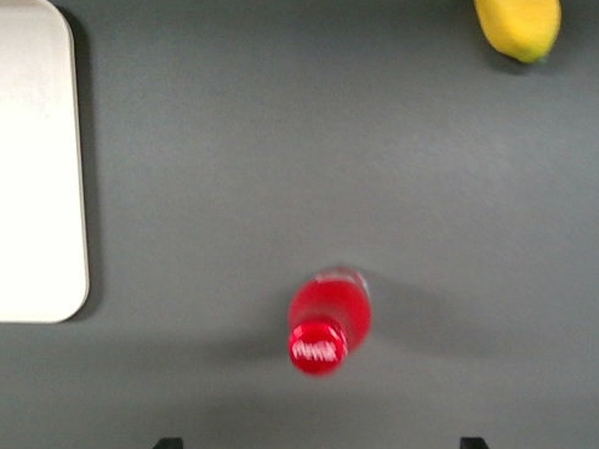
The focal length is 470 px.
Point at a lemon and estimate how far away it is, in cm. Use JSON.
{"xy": [519, 23], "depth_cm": 32.7}
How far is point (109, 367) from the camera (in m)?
0.403
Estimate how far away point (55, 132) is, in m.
0.381
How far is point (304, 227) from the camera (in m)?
0.387
